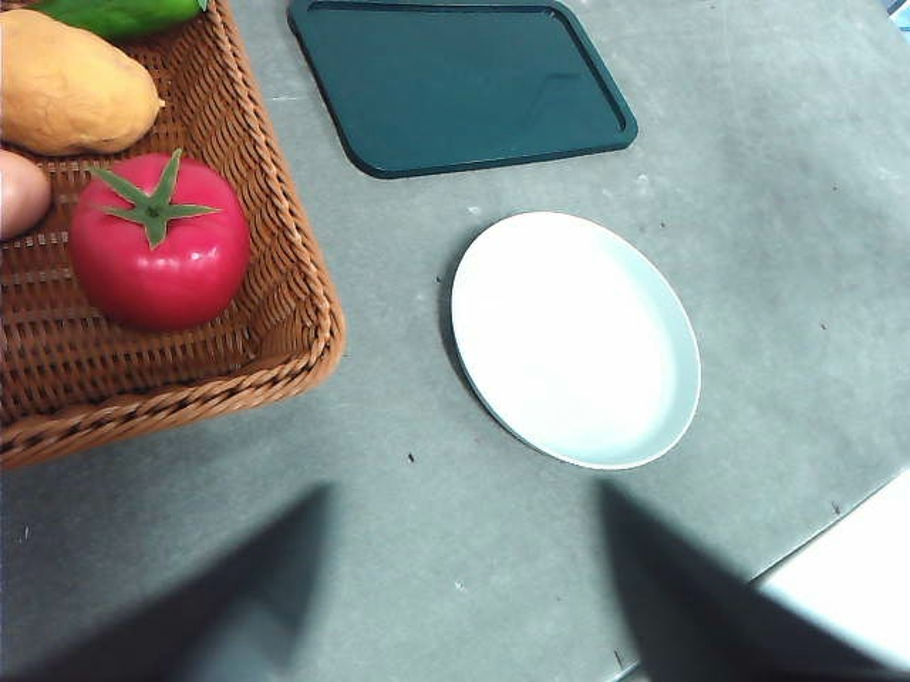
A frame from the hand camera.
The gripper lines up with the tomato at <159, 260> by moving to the left.
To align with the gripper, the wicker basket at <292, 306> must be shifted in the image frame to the right.
